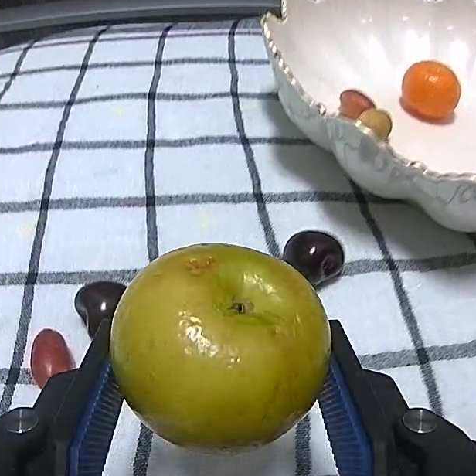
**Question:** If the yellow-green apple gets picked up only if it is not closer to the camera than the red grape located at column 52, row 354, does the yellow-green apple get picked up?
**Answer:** no

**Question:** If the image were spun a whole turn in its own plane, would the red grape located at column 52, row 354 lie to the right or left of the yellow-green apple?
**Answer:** left

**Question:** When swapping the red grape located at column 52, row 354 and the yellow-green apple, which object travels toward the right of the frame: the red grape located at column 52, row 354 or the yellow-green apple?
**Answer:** the red grape

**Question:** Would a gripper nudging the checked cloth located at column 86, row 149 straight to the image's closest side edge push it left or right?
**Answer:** left

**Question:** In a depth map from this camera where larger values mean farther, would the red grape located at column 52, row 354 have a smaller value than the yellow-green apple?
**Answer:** no

